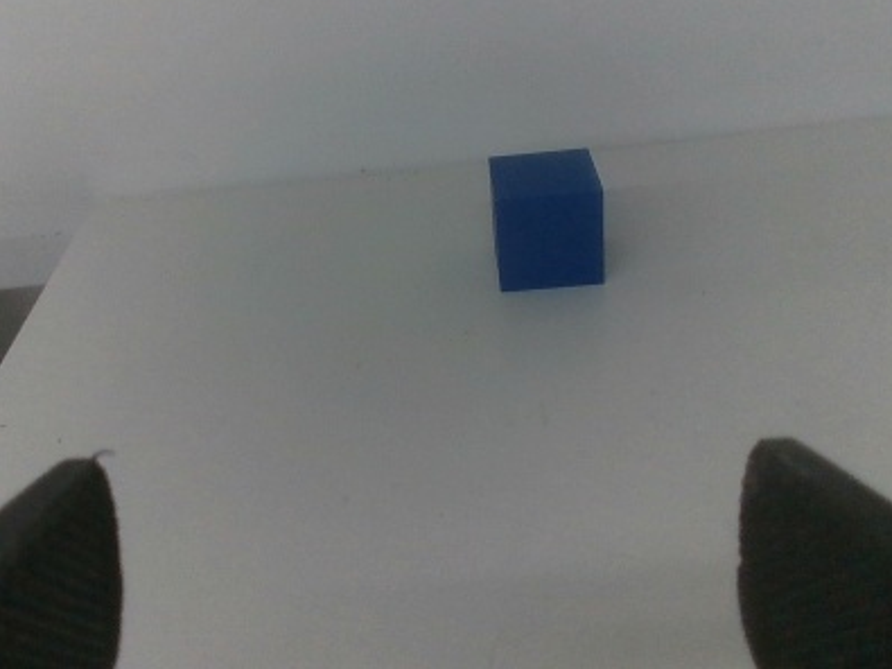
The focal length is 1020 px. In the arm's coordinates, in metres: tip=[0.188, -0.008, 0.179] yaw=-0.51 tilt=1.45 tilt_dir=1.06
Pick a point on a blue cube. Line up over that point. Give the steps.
Blue cube: at (547, 215)
Where the gripper would land: below the image
Error right in the image ≈ 0.060 m
Error up in the image ≈ 0.348 m
Image right, in the arm's axes = (cos(yaw), sin(yaw)) = (cos(-0.51), sin(-0.51)) = (0.873, -0.488)
Image up, in the arm's axes = (-sin(yaw), cos(yaw)) = (0.488, 0.873)
Move = error right · image right + error up · image up = 0.060 · (0.873, -0.488) + 0.348 · (0.488, 0.873) = (0.222, 0.275) m
Target = tip + move = (0.188, -0.008) + (0.222, 0.275) = (0.410, 0.267) m
Distance to move = √(0.222² + 0.275²) = 0.353 m
Lined up before the move (within 0.02 m)? 0.353 ≥ 0.02, so no
